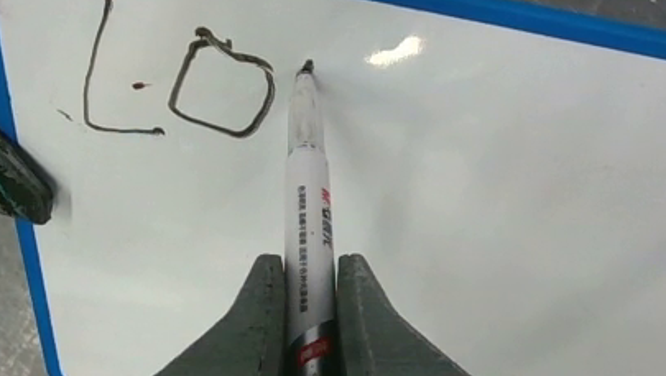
Operator: Can you tell how far point (548, 12) is from the camera? Reply in plain English.
Robot: The camera sees point (548, 12) at a depth of 16.5 cm.
Operator: which is nearer, point (665, 41) or point (171, 273)
Reply in plain English.
Robot: Between point (665, 41) and point (171, 273), the one that comes first in depth is point (665, 41).
Operator: Point (569, 84) further away than point (584, 270)? Reply YES or NO.
Robot: NO.
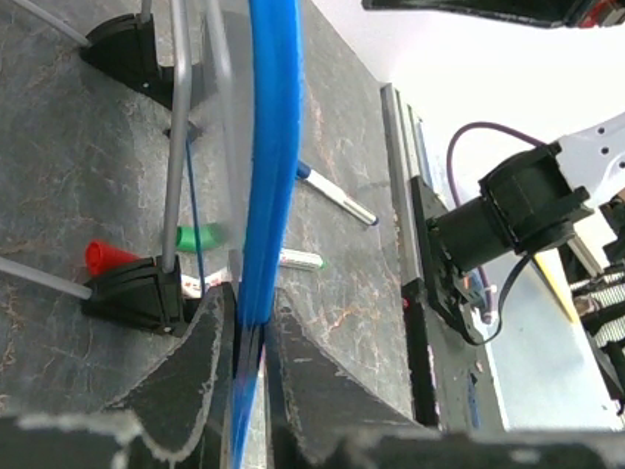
Operator: Can you tell how far point (207, 310) is from the camera? Reply in plain English.
Robot: The camera sees point (207, 310) at a depth of 12.2 cm.
Operator: which is nearer, point (267, 21) or point (537, 188)
Reply in plain English.
Robot: Between point (267, 21) and point (537, 188), the one that comes first in depth is point (267, 21).
Operator: Point (180, 317) further away than point (229, 369)? Reply YES or NO.
Robot: YES.
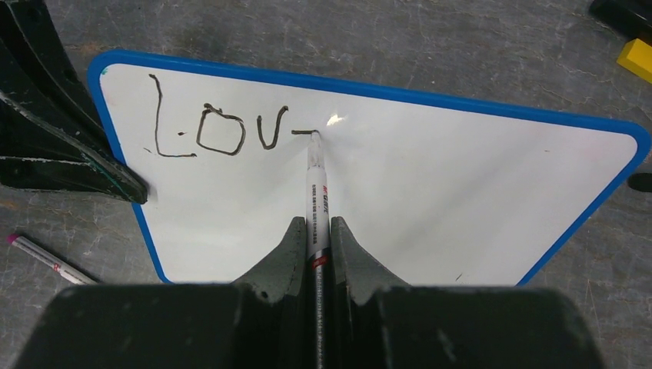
Operator: Can you tell how far point (312, 271) is from the camera? Reply in plain English.
Robot: The camera sees point (312, 271) at a depth of 9.2 cm.
Operator: which is nearer, point (312, 197) or point (305, 284)
Reply in plain English.
Robot: Between point (312, 197) and point (305, 284), the one that comes first in depth is point (305, 284).
Operator: Point (482, 255) further away than point (326, 46)? Reply YES or NO.
Robot: NO.
